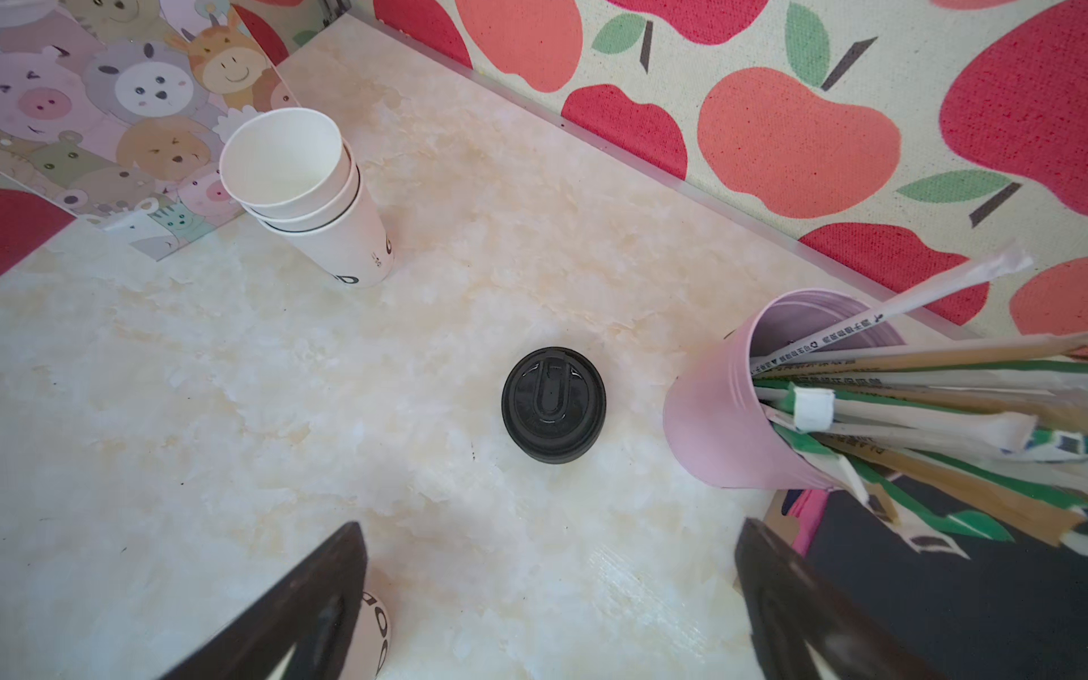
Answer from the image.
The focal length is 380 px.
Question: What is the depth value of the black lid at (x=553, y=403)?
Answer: The black lid at (x=553, y=403) sits about 31.8 cm away.

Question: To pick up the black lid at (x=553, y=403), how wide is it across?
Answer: Just about 8.8 cm.

